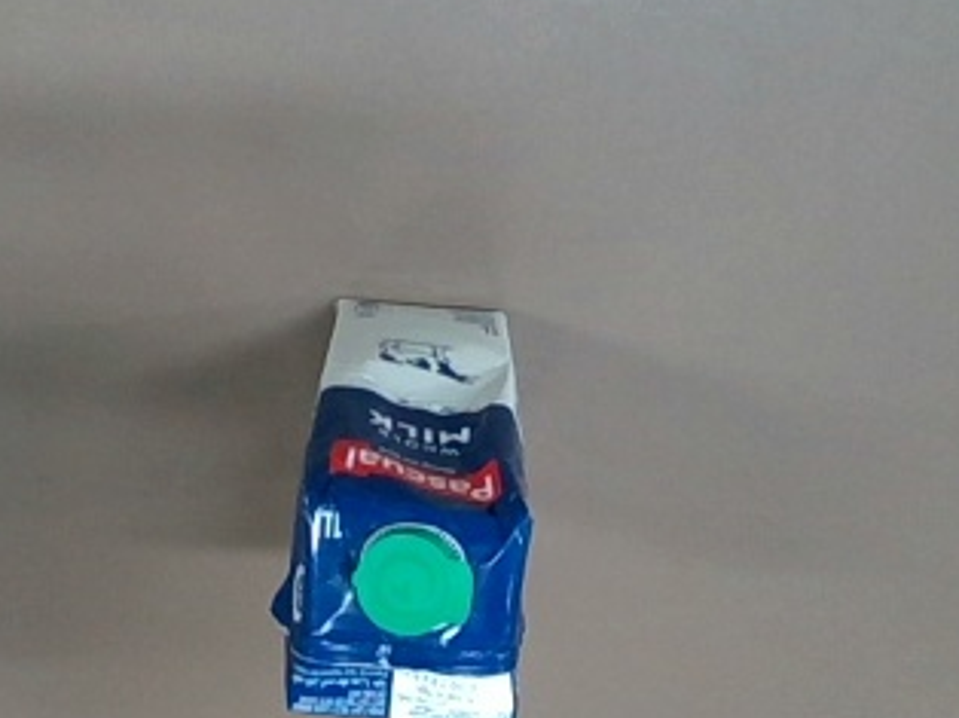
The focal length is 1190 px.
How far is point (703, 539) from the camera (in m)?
0.561
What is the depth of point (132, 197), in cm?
51.6
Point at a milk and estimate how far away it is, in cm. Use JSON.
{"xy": [410, 533], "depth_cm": 34.7}
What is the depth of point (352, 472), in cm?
36.6
